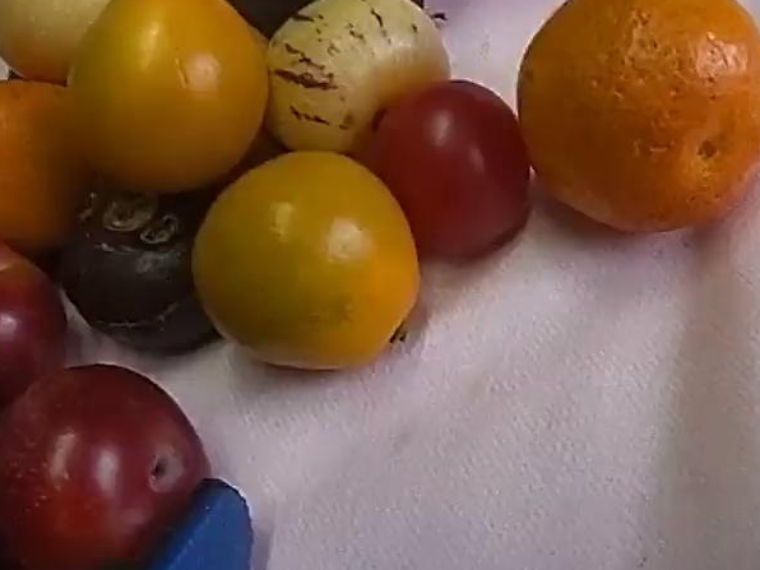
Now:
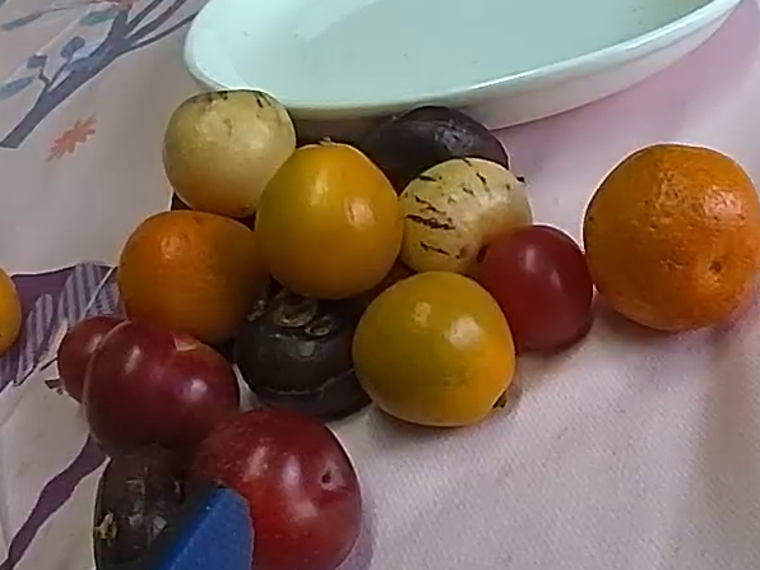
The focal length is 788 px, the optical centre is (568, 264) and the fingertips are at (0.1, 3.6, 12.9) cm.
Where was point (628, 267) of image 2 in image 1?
[582, 147]
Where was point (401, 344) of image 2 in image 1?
[252, 266]
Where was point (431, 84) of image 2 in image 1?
out of view
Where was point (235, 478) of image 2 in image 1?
[35, 480]
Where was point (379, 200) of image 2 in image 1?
[229, 53]
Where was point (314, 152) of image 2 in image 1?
out of view
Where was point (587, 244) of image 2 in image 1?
[522, 108]
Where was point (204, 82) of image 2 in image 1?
out of view
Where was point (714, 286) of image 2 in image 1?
[703, 176]
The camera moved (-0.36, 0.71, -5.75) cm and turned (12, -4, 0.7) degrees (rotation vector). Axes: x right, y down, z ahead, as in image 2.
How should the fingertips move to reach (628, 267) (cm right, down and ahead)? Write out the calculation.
In image 1: (582, 147)
Lens distortion: small
Corrected for the turn = (582, 147) rotated by (-12, 4, -0.7) degrees = (637, 312)
Shift in y = 312 - 267 = 45 px
Pixels from centre = 312 - 264 = 48 px
Depth = (focal length * move down - pixels from centre * move ahead) / shift = (788 * 0.71 - 48 * (-5.75)) / 45 = (559.48 - (-276)) / 45 = 835.48 / 45 = 18.6 cm
Right of the camera = (x - centre x) * depth / focal length = (628 - 568) * 18.6 / 788 = 1.4 cm
Down from the camera = (y - centre y) * depth / focal length = (267 - 264) * 18.6 / 788 = 0.1 cm
From the fingertips = (right, down, depth) - fingertips = (1.4, 0.1, 18.6) - (0.1, 3.6, 12.9) = (1.3, -3.5, 5.7) cm
Is that point where the fingertips would close? no
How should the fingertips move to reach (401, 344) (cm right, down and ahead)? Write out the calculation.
In image 1: (252, 266)
Lens distortion: too large to triangulate
Depth by eye ≈ 17.4 cm
Right of the camera = (x - centre x) * depth / focal length = (401 - 568) * 17.4 / 788 = -3.7 cm
Down from the camera = (y - centre y) * depth / focal length = (344 - 264) * 17.4 / 788 = 1.8 cm
From the fingertips = (right, down, depth) - fingertips = (-3.7, 1.8, 17.4) - (0.1, 3.6, 12.9) = (-3.8, -1.8, 4.5) cm
Is that point where the fingertips would close? no
